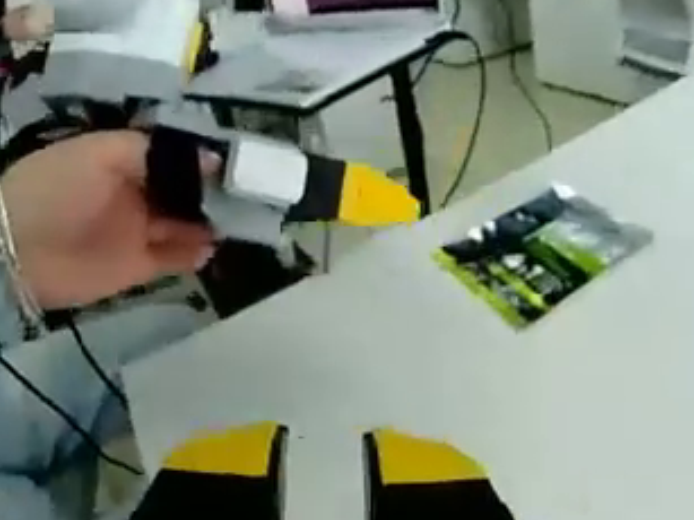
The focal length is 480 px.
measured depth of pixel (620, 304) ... 0.297 m
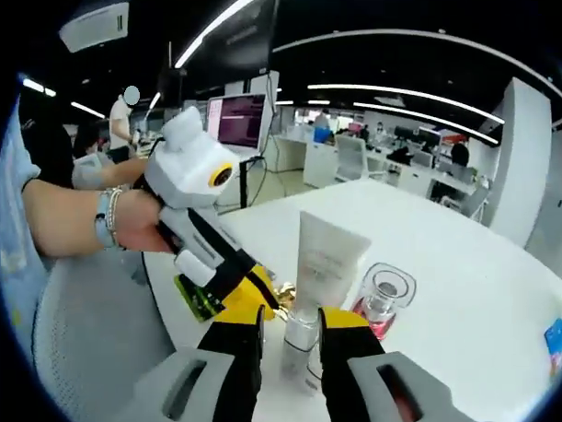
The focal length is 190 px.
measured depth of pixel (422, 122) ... 3.373 m
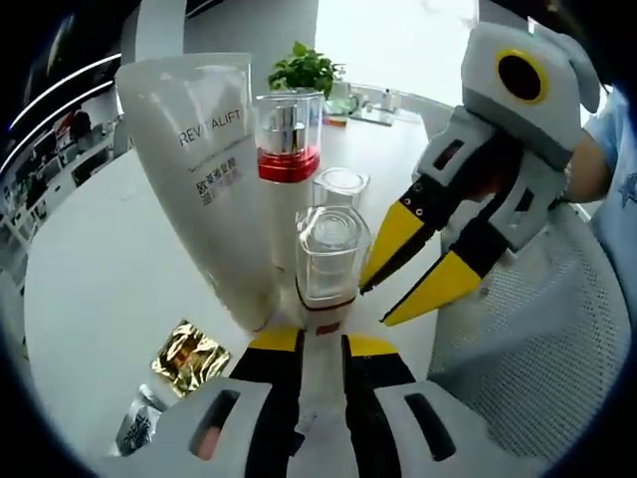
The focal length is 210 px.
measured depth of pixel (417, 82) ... 1.582 m
